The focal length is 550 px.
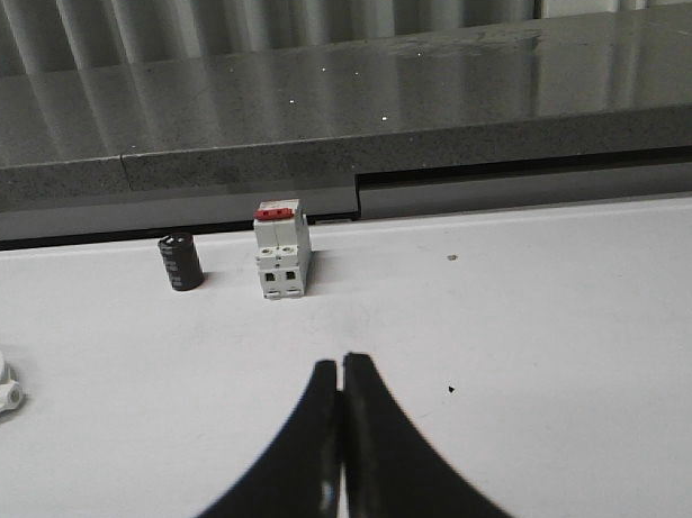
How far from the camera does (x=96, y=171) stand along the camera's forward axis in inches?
21.79

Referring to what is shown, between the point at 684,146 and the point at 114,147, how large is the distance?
568 millimetres

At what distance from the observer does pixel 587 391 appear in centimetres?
34.4

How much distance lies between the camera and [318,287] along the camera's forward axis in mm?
480

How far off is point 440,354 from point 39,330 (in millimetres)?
331

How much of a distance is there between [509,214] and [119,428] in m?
0.40

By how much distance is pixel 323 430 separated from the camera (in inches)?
3.31

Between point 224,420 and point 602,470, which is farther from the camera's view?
point 224,420

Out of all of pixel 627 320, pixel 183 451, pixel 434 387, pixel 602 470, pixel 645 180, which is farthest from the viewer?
pixel 645 180

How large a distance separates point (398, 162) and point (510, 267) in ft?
0.48

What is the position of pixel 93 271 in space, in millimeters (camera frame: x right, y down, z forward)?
(-248, 12, 545)

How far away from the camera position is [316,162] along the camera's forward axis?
1.762 ft

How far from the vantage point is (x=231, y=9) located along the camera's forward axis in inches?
41.93

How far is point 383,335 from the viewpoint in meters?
0.41

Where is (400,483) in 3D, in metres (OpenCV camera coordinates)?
(0.007, 0.028, 0.070)

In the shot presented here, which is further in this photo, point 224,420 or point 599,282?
point 599,282

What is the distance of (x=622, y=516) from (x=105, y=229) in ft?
1.78

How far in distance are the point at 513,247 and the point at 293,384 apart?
0.793 feet

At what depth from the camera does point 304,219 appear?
497mm

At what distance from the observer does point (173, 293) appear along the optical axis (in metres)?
0.49

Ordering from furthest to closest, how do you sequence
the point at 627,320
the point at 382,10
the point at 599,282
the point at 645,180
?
the point at 382,10, the point at 645,180, the point at 599,282, the point at 627,320

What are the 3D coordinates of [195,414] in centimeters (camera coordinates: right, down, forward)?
(-9.8, 10.1, 36.3)

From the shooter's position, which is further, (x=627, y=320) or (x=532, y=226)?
(x=532, y=226)
